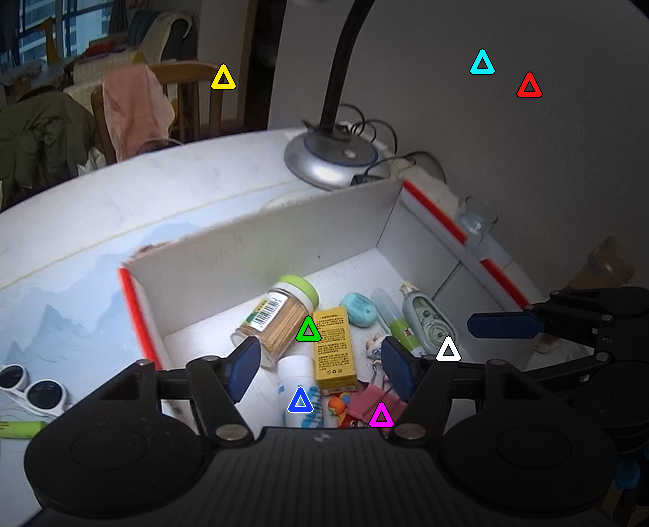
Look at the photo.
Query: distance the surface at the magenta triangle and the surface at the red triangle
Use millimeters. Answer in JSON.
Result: {"estimate_mm": 533}
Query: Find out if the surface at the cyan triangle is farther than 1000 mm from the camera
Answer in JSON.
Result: {"estimate": false}
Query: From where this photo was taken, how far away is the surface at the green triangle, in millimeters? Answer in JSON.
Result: {"estimate_mm": 292}
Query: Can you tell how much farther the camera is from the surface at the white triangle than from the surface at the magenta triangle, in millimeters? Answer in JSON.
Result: {"estimate_mm": 61}
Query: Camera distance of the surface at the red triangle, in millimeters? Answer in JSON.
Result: {"estimate_mm": 344}
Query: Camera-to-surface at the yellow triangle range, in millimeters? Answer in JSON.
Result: {"estimate_mm": 815}
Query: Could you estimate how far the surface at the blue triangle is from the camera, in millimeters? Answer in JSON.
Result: {"estimate_mm": 215}
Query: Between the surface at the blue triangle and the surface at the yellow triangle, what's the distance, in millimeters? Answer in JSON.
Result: {"estimate_mm": 995}
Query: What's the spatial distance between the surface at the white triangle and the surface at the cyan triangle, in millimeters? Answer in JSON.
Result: {"estimate_mm": 489}
